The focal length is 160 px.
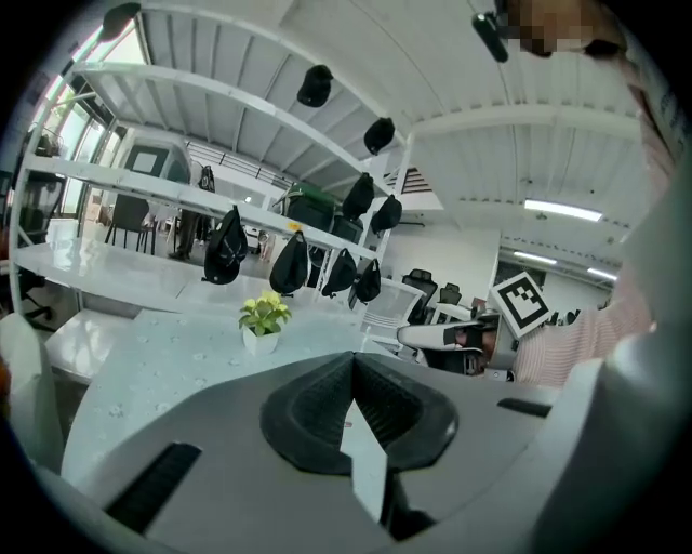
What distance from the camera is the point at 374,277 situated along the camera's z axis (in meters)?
1.004

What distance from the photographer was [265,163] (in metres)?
0.948

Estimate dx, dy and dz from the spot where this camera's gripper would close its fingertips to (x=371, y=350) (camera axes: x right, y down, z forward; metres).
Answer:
(0.072, 0.212, 0.440)

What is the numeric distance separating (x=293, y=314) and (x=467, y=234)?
4650 mm

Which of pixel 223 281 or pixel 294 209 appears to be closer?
pixel 223 281

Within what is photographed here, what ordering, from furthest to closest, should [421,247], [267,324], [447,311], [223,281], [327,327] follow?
[421,247], [447,311], [327,327], [223,281], [267,324]

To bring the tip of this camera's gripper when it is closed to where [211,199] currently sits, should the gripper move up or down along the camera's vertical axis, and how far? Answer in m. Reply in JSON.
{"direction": "up", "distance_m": 0.314}

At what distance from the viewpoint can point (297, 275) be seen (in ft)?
2.128

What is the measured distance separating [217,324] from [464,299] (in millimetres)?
4631

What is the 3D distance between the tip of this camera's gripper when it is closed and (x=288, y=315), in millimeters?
334

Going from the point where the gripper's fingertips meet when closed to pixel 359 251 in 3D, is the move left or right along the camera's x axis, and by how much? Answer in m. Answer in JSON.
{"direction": "right", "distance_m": 0.053}

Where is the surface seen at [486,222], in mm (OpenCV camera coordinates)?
(3348, -1308, 3196)

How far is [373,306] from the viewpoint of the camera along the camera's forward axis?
122.2 centimetres

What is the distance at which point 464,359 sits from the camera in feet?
0.589

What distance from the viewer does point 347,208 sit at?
2.565 ft

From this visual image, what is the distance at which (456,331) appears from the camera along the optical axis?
0.173 m

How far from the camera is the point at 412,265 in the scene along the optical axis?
4496mm

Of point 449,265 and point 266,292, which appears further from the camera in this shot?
point 449,265

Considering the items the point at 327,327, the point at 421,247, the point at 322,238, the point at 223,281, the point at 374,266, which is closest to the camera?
the point at 223,281

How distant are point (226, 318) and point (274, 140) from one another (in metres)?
0.887

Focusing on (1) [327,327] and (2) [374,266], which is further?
(2) [374,266]

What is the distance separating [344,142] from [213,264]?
1.325 metres

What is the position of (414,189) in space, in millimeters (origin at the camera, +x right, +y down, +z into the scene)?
(1713, -2243, 3805)

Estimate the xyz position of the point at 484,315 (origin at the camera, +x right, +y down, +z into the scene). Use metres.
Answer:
(0.162, 0.047, 0.159)

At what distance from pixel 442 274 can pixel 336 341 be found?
14.008 ft

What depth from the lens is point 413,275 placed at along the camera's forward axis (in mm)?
2359

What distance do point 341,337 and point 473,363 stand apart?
1.600ft
